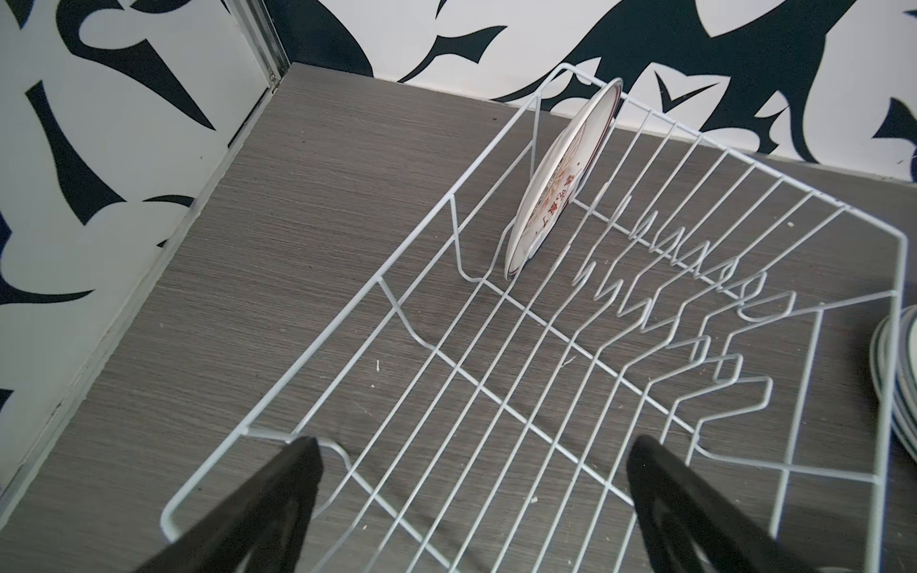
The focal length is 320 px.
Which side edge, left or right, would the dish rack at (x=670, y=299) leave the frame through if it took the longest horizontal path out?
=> Left.
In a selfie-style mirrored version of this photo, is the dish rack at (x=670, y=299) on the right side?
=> No.
